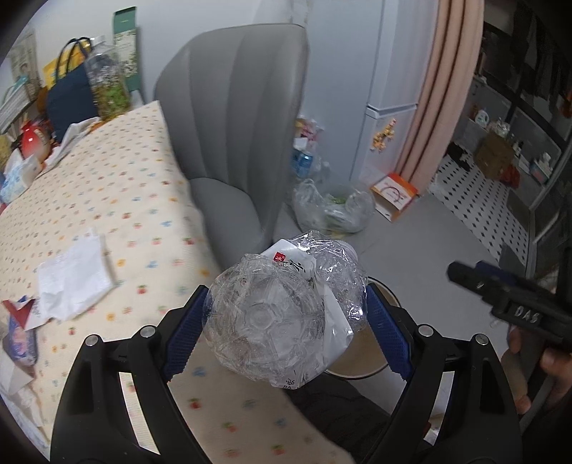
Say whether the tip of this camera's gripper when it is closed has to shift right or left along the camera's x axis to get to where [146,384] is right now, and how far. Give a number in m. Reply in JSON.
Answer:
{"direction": "left", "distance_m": 0.041}

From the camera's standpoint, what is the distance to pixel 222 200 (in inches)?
23.33

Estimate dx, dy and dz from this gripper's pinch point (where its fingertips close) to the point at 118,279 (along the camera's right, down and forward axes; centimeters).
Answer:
(-13.3, 0.6, 0.4)

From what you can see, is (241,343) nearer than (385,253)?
Yes

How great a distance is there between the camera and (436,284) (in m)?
0.897

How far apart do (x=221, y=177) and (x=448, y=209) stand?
1445mm

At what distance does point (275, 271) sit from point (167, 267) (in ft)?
0.283

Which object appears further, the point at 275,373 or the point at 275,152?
the point at 275,152

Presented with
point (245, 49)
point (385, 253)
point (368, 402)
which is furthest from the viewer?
point (385, 253)

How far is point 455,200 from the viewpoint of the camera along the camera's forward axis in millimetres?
1273

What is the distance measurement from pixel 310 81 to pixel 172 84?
26.03 inches

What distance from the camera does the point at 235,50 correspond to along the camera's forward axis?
0.402 meters

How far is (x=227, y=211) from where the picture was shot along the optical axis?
0.567 meters

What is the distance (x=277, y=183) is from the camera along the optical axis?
1.454ft

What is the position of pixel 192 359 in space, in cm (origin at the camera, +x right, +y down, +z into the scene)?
(-5.7, 7.9, 10.8)

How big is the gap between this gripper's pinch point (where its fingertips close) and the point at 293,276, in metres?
0.015

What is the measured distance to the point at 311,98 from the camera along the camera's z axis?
3.040 ft

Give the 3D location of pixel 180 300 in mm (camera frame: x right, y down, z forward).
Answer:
(-71, 49, 131)

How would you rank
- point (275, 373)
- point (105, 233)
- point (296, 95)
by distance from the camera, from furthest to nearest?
point (296, 95), point (105, 233), point (275, 373)

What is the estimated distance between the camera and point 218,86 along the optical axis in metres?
0.461

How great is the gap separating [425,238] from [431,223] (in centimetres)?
14.8

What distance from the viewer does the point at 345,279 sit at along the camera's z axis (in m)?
0.124

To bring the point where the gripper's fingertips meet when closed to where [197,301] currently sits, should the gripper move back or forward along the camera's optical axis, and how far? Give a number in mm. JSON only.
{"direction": "back", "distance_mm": 35}

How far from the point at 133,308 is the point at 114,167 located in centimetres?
21.4

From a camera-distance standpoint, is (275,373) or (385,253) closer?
(275,373)

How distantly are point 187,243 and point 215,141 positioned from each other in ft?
1.597

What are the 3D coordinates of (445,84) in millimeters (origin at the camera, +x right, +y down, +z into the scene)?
(772, -699, 672)
